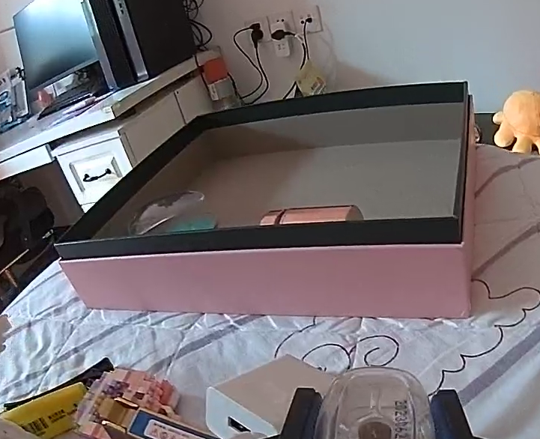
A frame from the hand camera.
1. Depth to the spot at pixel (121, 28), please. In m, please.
About 1.223 meters.
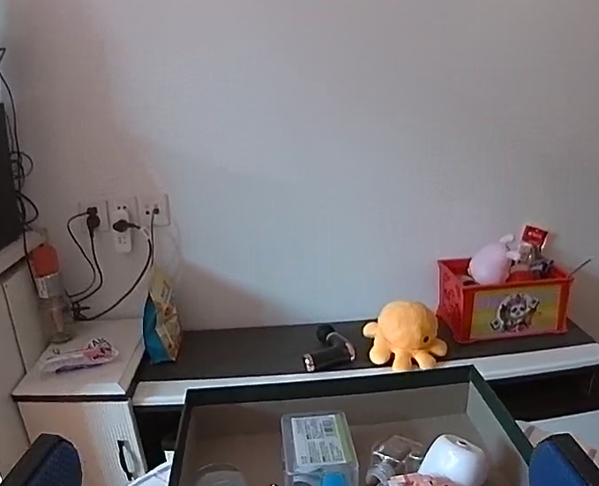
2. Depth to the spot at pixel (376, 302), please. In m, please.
About 1.518 meters.
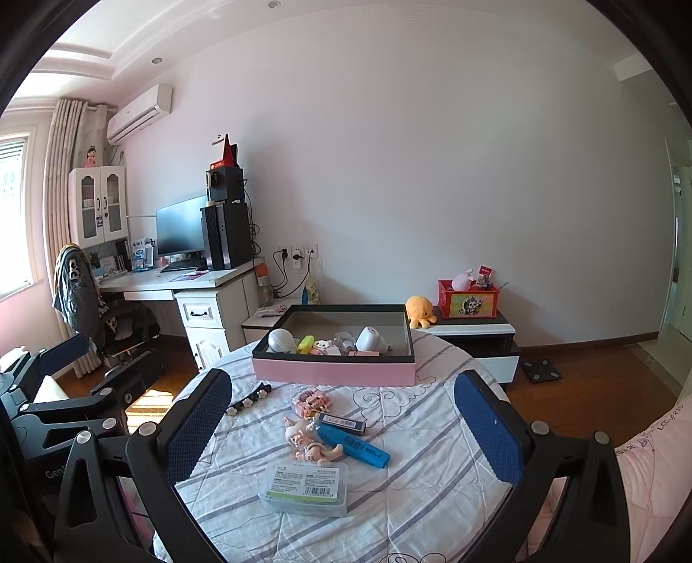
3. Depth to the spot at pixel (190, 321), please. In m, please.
About 1.281 meters.
